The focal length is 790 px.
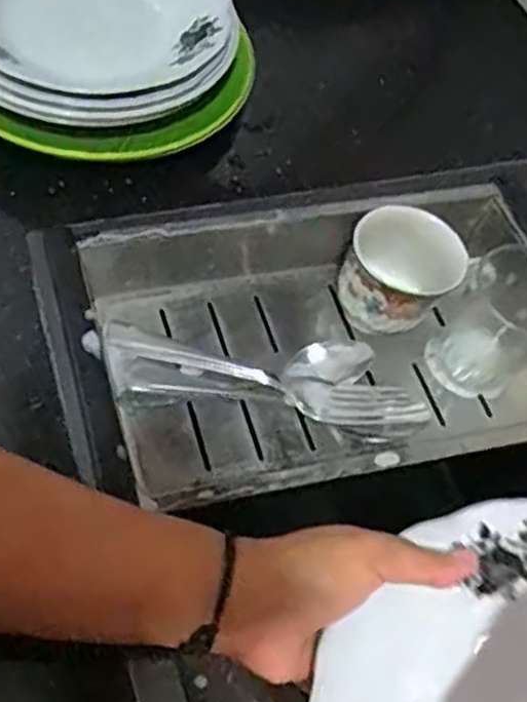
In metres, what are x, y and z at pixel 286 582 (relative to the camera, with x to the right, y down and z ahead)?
(0.007, 0.105, 0.376)

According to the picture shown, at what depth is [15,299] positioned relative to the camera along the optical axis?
1.612ft

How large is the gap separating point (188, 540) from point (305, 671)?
8.4 cm

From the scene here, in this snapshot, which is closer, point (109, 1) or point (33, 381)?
point (33, 381)

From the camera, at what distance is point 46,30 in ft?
1.888

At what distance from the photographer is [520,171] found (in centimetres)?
63.5

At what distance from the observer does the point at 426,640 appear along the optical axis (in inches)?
16.22

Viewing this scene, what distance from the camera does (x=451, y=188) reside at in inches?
24.57

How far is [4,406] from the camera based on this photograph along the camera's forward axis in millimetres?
457

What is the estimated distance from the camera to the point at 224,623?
37.3cm

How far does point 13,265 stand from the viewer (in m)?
0.503

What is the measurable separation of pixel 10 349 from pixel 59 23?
273 mm

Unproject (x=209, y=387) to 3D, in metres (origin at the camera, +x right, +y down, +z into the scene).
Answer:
(-0.039, 0.024, 0.532)

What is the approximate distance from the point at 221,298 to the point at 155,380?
0.084 metres

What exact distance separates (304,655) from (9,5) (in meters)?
0.489

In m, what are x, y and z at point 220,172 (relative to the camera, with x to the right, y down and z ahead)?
(-0.036, -0.139, 0.609)

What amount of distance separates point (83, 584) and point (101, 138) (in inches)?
12.32

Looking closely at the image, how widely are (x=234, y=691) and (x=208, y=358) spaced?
0.252 metres

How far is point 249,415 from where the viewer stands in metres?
0.528
